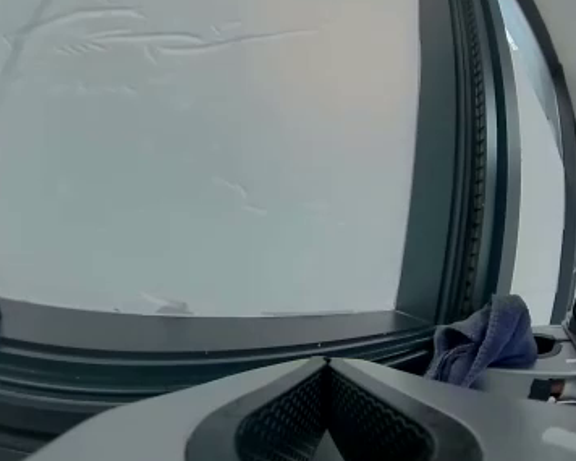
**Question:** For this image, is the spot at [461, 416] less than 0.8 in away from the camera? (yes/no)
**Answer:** No.

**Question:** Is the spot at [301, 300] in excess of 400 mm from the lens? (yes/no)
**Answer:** No.

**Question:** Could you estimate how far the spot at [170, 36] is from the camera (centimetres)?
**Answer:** I'd estimate 15 cm.

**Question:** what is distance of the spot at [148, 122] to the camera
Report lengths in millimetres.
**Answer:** Roughly 154 mm.

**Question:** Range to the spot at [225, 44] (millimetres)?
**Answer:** The spot at [225, 44] sits about 172 mm away.

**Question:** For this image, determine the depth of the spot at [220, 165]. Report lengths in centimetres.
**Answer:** Close to 18 cm.

